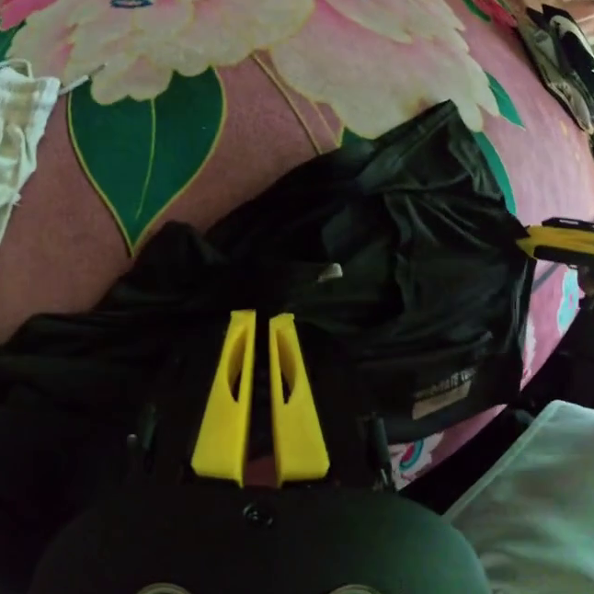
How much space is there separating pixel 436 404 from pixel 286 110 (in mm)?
340

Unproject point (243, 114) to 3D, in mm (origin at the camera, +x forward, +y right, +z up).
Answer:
(197, -43, 164)

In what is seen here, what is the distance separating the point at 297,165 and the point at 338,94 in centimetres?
10.3

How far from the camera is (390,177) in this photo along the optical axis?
23.8cm

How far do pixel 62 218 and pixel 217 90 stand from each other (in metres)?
0.18

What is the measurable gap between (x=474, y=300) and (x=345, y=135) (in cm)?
22.1

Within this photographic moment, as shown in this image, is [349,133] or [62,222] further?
[349,133]

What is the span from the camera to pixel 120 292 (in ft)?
0.57

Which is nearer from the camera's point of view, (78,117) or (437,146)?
(78,117)

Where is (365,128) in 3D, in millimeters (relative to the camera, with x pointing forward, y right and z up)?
(229, 73, 170)

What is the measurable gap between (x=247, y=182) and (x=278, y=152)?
40 mm

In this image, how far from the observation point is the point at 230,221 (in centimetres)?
19.5

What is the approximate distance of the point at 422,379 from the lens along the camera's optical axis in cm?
25.0

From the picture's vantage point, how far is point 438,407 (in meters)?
0.26

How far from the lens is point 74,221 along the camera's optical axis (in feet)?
0.54

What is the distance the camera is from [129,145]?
173 mm

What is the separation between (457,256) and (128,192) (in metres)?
0.33

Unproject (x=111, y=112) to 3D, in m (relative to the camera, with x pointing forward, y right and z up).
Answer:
(0.164, -0.161, 0.176)

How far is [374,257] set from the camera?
0.773ft

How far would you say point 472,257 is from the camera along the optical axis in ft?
0.86
